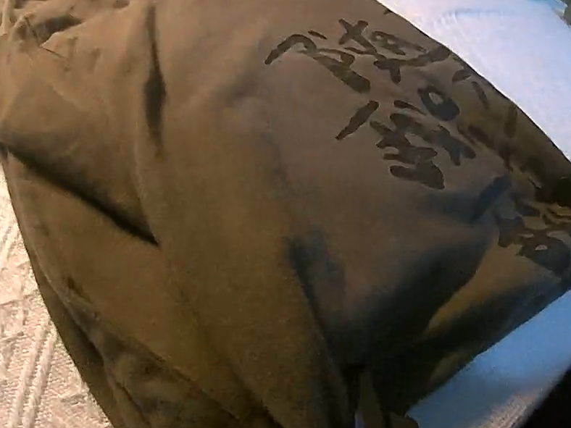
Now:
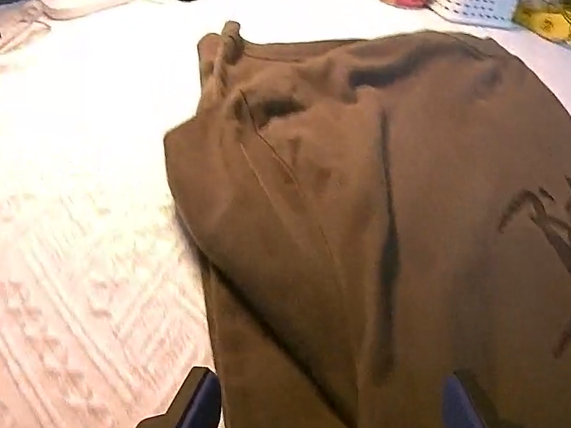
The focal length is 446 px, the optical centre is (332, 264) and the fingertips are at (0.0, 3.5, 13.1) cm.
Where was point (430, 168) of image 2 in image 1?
[195, 32]
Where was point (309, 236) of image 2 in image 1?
[83, 98]
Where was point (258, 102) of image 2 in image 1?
[39, 22]
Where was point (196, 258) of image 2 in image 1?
out of view
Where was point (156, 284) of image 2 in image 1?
out of view
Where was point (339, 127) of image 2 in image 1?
[111, 24]
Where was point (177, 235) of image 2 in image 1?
out of view
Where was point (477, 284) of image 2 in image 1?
[246, 107]
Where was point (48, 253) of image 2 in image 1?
out of view
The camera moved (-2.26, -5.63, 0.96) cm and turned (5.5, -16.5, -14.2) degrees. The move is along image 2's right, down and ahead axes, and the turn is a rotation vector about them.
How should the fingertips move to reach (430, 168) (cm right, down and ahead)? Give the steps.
Match in image 1: (195, 32)
Lens distortion: too large to triangulate
Estimated depth ~ 21.1 cm
Right of the camera ~ 4.8 cm
Down from the camera ~ -4.7 cm
Offset = (right, down, depth) - fingertips = (4.8, -4.7, 21.1) - (0.0, 3.5, 13.1) = (4.8, -8.2, 8.0) cm
Between the fingers? no
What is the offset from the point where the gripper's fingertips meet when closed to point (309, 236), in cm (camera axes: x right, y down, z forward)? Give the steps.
Match in image 1: (83, 98)
Lens distortion: too large to triangulate
Estimated depth ~ 17.2 cm
Right of the camera = (x - centre x) * depth / focal length = (309 - 332) * 17.2 / 446 = -0.9 cm
Down from the camera = (y - centre y) * depth / focal length = (236 - 264) * 17.2 / 446 = -1.1 cm
Offset = (right, down, depth) - fingertips = (-0.9, -1.1, 17.2) - (0.0, 3.5, 13.1) = (-0.9, -4.6, 4.1) cm
Between the fingers? no
